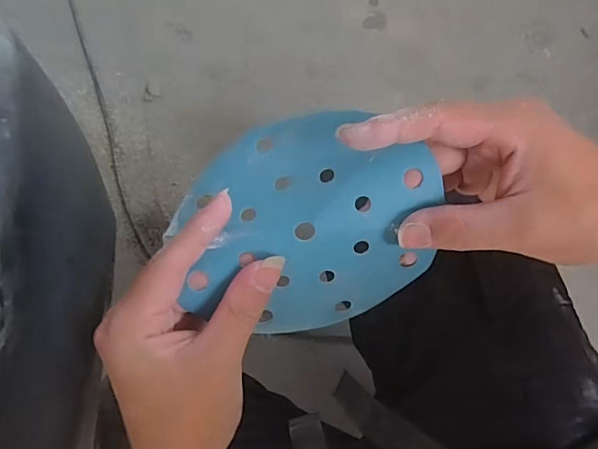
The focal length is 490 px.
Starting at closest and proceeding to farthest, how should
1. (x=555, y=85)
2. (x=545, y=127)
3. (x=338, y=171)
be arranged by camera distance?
(x=545, y=127)
(x=338, y=171)
(x=555, y=85)

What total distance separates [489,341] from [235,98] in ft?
1.884

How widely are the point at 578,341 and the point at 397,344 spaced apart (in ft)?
0.498

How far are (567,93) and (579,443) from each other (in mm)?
601

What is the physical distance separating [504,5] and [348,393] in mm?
705

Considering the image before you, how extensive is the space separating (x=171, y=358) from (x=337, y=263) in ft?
0.317

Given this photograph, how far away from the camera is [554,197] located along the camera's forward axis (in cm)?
22.7

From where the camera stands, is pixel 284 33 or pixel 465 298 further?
pixel 284 33

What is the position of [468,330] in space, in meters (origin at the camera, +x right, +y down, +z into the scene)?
(0.142, 0.088, 0.407)

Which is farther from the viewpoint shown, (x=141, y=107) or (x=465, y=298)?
(x=141, y=107)

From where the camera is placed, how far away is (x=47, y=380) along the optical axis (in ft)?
0.828

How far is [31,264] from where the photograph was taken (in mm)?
240

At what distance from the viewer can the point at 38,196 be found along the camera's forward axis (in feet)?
0.824

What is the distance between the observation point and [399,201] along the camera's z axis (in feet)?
0.823

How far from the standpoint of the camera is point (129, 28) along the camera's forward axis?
0.843 meters

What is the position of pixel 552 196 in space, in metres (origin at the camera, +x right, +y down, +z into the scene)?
(0.118, -0.013, 0.227)

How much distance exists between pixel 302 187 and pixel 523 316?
0.835 feet

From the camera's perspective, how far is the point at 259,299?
0.247 meters

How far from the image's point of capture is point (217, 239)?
25.2 cm

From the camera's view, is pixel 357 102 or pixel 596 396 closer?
pixel 596 396

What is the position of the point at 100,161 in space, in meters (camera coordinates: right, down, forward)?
(-0.320, -0.102, 0.789)

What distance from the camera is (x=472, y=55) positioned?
821 mm

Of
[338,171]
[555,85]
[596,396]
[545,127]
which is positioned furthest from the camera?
[555,85]
